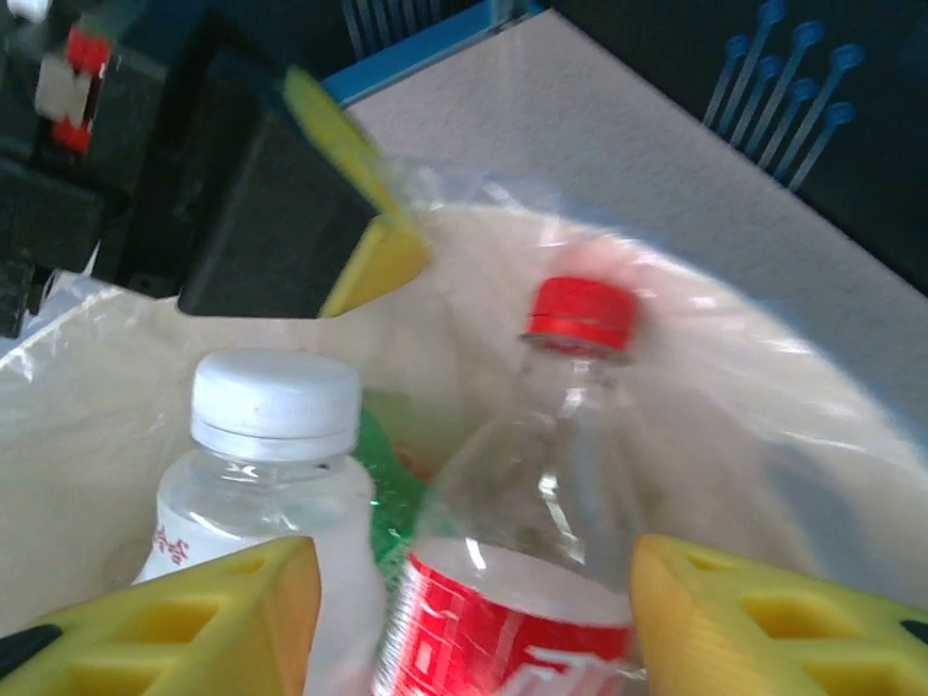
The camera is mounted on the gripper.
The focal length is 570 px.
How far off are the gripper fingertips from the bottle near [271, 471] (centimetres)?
6.4 centimeters.
